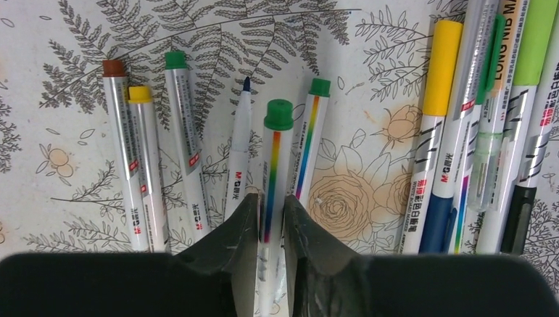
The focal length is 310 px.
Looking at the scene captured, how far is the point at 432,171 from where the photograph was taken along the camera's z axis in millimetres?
156

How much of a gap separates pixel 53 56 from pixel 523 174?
0.242 m

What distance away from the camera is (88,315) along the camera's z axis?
0.030m

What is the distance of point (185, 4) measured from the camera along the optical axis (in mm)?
145

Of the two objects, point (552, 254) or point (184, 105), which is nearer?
point (184, 105)

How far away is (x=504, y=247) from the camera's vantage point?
0.558 ft

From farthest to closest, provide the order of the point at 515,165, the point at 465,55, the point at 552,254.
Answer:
the point at 552,254 > the point at 515,165 > the point at 465,55

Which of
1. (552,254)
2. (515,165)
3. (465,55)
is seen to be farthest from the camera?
(552,254)

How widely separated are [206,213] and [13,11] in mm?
132

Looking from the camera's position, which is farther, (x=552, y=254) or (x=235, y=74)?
(x=552, y=254)

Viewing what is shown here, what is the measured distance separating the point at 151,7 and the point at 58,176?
103 millimetres

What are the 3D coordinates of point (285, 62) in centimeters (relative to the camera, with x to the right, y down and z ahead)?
(0.3, -4.6, 15.2)

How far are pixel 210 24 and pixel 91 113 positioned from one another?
0.076 m

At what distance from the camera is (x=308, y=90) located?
0.512ft

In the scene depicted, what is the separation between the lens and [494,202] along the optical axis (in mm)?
162

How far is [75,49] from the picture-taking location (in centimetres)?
14.9

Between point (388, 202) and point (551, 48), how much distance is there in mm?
102

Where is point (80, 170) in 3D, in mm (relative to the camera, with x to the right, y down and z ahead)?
(-107, 6, 166)

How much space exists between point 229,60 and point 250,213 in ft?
0.256

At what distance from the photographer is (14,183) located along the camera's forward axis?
16.7cm

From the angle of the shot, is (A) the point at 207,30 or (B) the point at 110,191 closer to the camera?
(A) the point at 207,30

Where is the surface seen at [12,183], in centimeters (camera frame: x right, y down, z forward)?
(-14.7, 1.4, 16.7)

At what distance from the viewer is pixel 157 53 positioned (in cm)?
15.0
